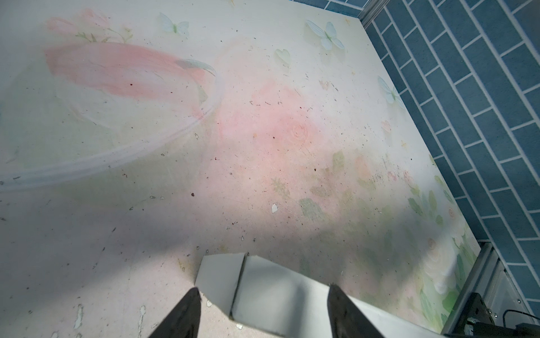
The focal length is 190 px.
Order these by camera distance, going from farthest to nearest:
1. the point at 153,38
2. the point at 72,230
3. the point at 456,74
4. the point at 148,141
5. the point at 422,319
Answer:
the point at 456,74, the point at 422,319, the point at 153,38, the point at 148,141, the point at 72,230

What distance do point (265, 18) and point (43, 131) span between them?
40.1 centimetres

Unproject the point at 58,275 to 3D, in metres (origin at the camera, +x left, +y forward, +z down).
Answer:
(0.172, 0.159, 0.071)

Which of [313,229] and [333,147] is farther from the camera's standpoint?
[333,147]

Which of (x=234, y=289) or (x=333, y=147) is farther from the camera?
(x=333, y=147)

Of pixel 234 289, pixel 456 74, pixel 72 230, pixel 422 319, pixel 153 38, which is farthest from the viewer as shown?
pixel 456 74

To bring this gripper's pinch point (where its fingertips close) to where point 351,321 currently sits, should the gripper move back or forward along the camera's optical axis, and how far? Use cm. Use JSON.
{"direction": "back", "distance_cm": 2.5}

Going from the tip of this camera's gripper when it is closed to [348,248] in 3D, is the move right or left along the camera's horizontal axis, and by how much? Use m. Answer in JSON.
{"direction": "right", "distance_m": 0.138}

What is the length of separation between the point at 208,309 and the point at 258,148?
0.647 feet

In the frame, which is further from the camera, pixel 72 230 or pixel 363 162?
pixel 363 162

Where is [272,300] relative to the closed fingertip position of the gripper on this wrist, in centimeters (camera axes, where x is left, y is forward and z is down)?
(-0.6, 0.5, 0.6)

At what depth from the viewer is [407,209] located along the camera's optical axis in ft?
1.330

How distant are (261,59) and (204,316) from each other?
14.82 inches

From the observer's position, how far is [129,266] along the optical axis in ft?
0.592

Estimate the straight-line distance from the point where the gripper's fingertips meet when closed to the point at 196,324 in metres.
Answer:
0.031

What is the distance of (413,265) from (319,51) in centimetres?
46.7

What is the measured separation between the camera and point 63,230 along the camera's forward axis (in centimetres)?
16.8

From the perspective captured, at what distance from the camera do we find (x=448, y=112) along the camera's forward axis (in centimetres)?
53.7

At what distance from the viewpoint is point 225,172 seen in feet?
0.822

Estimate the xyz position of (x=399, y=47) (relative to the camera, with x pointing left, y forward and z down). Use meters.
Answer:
(-0.427, 0.593, -0.401)

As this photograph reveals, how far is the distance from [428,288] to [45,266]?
1.817ft

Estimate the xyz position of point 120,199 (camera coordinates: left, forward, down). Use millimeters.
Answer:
(145, 193, 14)

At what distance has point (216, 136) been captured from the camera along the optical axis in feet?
0.852

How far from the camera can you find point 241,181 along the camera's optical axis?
0.256 m

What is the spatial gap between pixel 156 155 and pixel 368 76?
0.556 metres

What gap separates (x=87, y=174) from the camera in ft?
0.614

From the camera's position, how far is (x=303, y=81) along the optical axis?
38.0 centimetres
